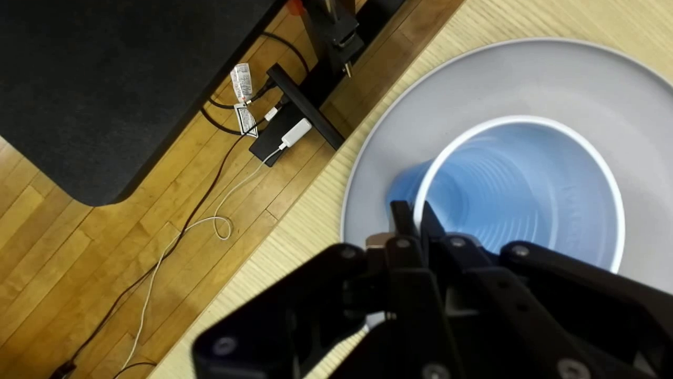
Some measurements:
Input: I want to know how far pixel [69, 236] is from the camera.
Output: 40.7 inches, roughly.
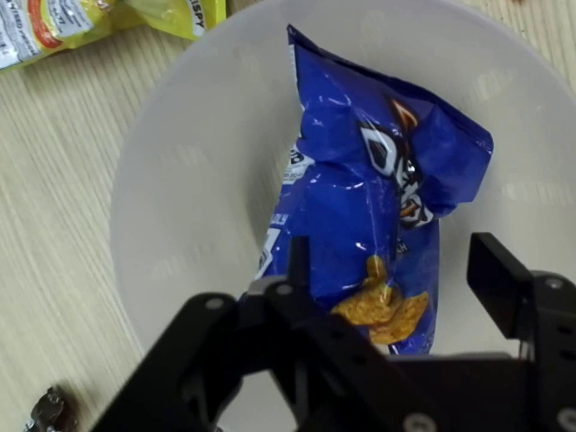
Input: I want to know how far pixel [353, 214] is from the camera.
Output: 6.5 inches, roughly.
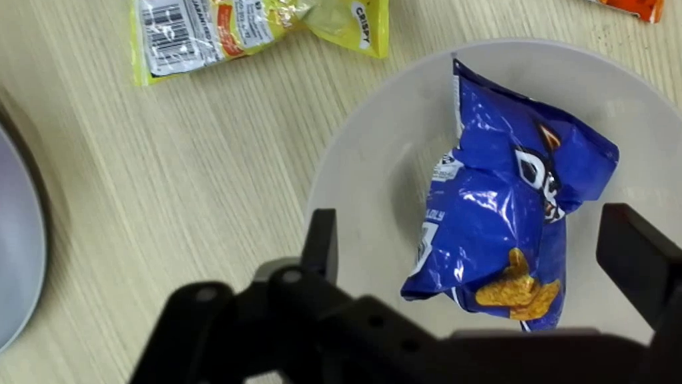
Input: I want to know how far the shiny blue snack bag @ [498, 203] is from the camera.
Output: 8.9 inches, roughly.
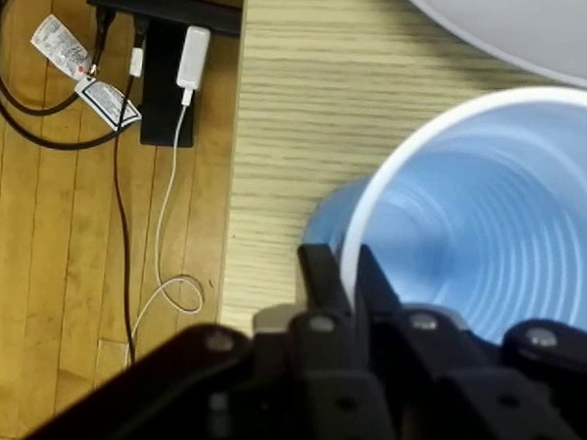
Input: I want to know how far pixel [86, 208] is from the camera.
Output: 39.5 inches, roughly.
